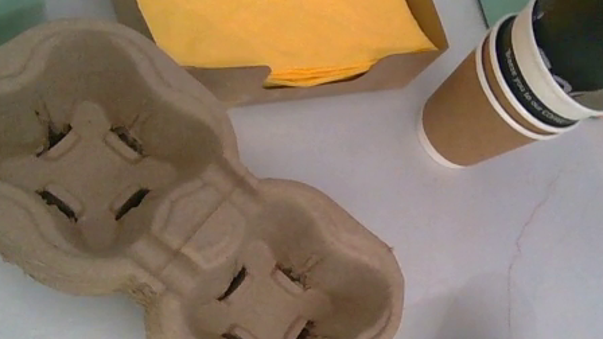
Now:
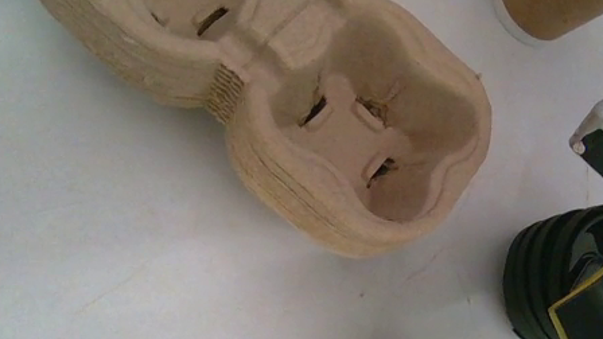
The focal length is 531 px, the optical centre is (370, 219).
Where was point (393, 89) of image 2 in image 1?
[310, 260]
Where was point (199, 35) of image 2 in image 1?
[117, 223]
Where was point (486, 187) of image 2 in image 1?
[410, 317]
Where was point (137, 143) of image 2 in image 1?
[56, 318]
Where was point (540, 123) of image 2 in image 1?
[462, 245]
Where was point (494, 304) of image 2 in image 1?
out of view
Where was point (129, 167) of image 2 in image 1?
out of view
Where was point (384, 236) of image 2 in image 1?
out of view
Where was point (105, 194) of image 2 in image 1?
out of view
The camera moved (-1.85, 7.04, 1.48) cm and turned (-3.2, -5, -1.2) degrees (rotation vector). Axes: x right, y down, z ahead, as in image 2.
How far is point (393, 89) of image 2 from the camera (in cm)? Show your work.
Match in image 1: (310, 260)
Lens distortion: small
With the camera's turn undone = (310, 260) rotated by (3.2, 5, 1.2) degrees = (356, 229)
Parallax in y = 229 - 89 = 140 px
Pixels from centre = 229 - 219 = 10 px
Depth = (focal length · move down - pixels from centre · move ahead) / parallax = (531 · 7.04 - 10 · 1.48) / 140 = (3738.24 - 14.8) / 140 = 3723.44 / 140 = 26.6 cm
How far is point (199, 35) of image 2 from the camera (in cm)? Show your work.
Match in image 1: (117, 223)
Lens distortion: small
With the camera's turn undone = (117, 223) rotated by (3.2, 5, 1.2) degrees = (172, 189)
Parallax in y = 189 - 35 = 154 px
Pixels from centre = 189 - 219 = -30 px
Depth = (focal length · move down - pixels from centre · move ahead) / parallax = (531 · 7.04 - (-30) · 1.48) / 154 = (3738.24 - (-44.4)) / 154 = 3782.64 / 154 = 24.6 cm
